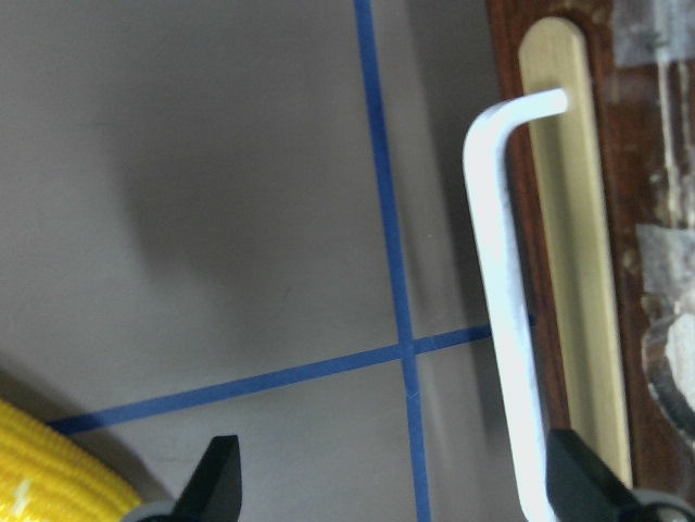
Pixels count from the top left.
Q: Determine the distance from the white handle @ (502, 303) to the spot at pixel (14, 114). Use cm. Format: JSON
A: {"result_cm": 23.7}
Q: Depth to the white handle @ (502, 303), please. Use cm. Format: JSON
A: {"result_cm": 17.1}
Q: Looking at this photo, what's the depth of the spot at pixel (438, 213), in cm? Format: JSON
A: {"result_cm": 31.3}
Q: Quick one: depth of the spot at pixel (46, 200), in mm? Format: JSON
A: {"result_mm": 248}
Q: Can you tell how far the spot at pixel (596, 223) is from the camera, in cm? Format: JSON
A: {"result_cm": 17.1}
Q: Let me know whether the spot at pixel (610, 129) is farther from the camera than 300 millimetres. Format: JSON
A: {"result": false}
